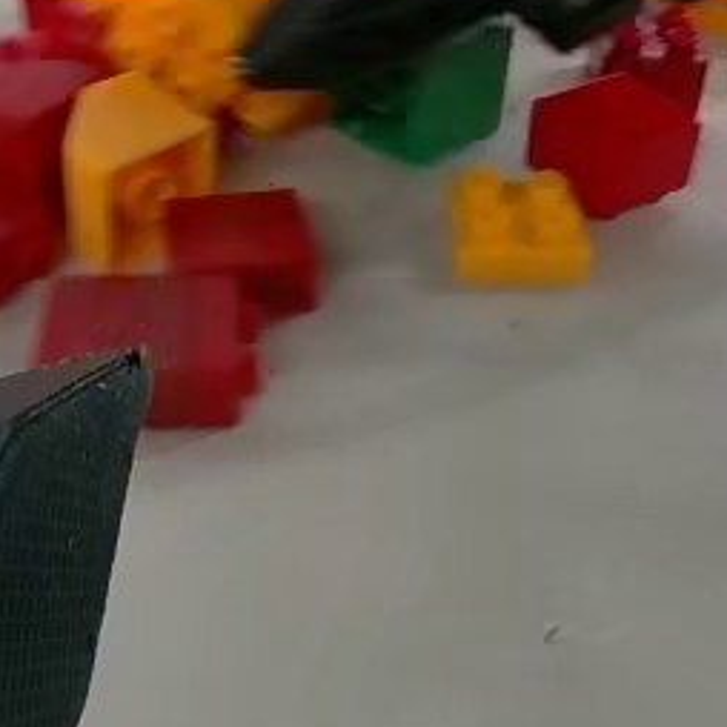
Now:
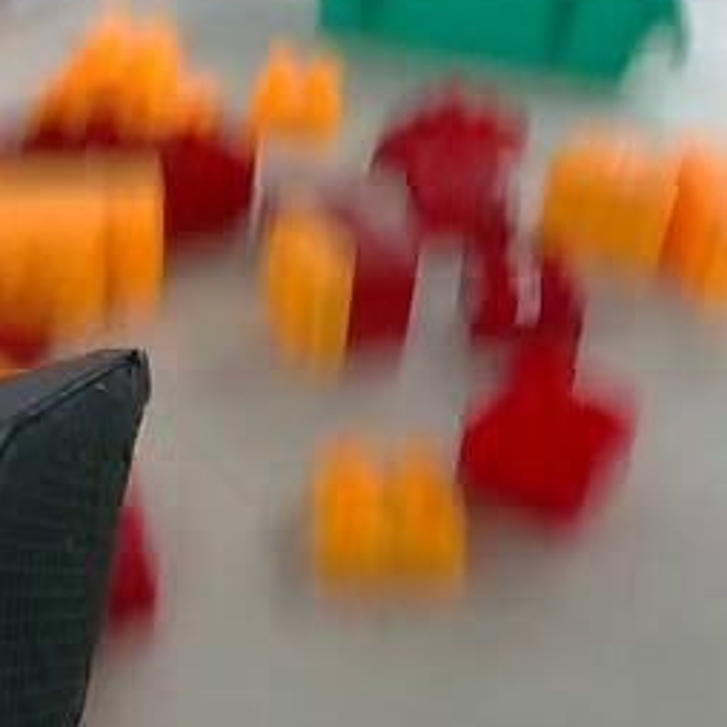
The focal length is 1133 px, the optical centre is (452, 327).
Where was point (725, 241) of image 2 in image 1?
out of view
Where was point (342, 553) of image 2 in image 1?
[474, 264]
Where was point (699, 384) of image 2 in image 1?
out of view
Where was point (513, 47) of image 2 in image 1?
out of view
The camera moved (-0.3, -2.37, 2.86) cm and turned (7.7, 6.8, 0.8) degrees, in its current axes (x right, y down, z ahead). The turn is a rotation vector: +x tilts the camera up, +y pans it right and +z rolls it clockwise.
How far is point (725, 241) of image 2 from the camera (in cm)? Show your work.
In image 1: out of view, so can't triangulate
Estimated depth ≈ 32.5 cm
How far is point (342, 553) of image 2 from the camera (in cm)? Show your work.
In image 1: (474, 264)
Lens distortion: small
Without the rotation = (474, 264) rotated by (-7.7, -6.8, -0.8) degrees = (339, 417)
Shift in y = 417 − 553 = -136 px
Pixels from centre = 417 − 327 = 90 px
Depth = (focal length × move down − pixels from centre × move ahead) ÷ shift = (1133 × (-2.37) − 90 × 2.86) ÷ (-136) = (-2685.21 − 257.4) ÷ (-136) = -2942.61 ÷ (-136) = 21.6 cm
